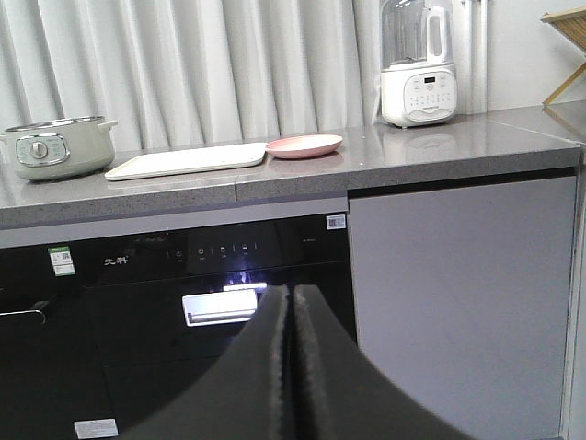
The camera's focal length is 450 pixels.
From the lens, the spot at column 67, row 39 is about 145.2 cm away.
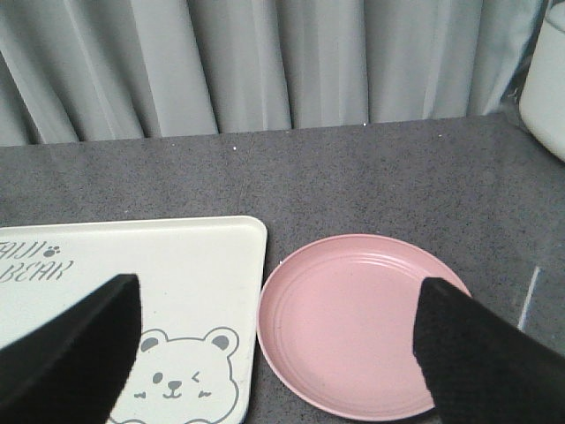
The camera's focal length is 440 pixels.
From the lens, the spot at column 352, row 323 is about 41.9 cm away.
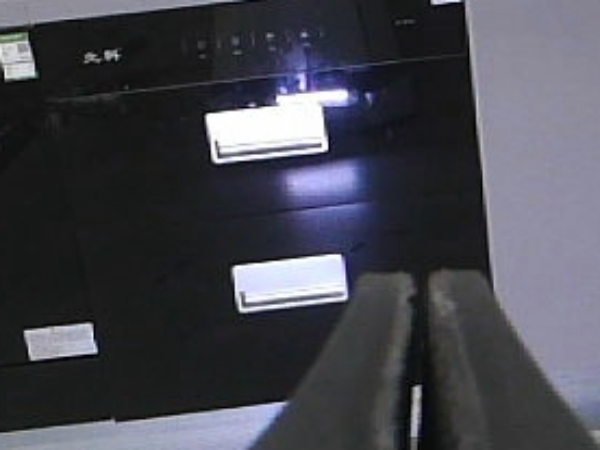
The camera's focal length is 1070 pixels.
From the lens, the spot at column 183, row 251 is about 162.2 cm away.
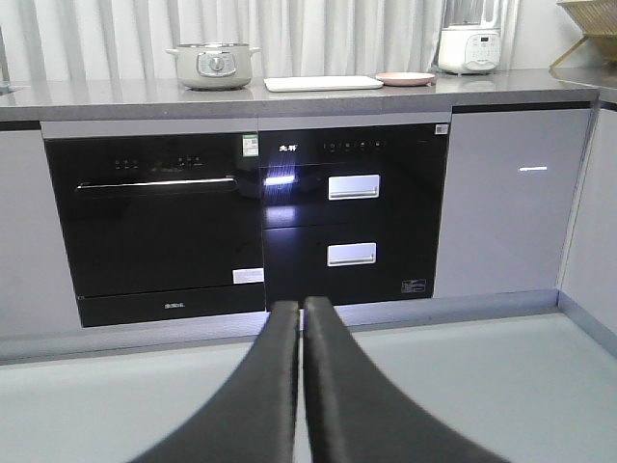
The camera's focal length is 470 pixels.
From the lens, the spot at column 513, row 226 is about 162.9 cm away.
